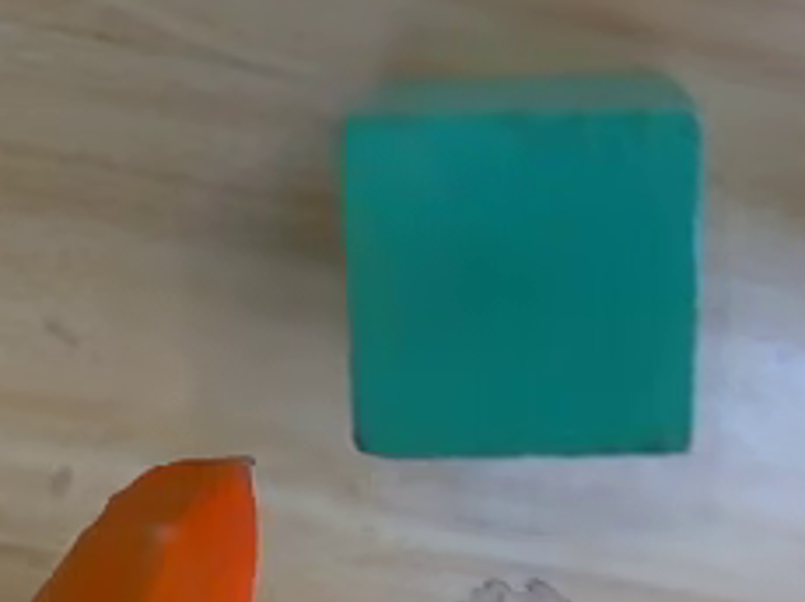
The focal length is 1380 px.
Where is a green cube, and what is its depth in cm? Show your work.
Pixel: (523, 267)
Edge pixels: (348, 266), (698, 266)
Size in the image = 698 - 348 = 350 px
Real size ≈ 3.9 cm
Distance from the camera = focal length * real size / size in the image = 1380 * 3.9 / 350 = 15.4 cm
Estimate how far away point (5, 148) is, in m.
0.191
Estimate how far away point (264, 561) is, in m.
0.213
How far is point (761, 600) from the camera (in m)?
0.216
